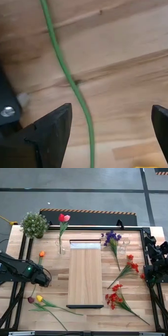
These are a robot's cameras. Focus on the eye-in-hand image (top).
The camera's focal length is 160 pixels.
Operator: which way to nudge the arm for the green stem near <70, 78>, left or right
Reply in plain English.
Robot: To line up with the green stem near <70, 78>, the gripper must shift left.
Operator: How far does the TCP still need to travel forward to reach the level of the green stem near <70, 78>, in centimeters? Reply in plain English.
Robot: For the fingertips to be even with the green stem near <70, 78>, the arm must advance 3.8 cm.
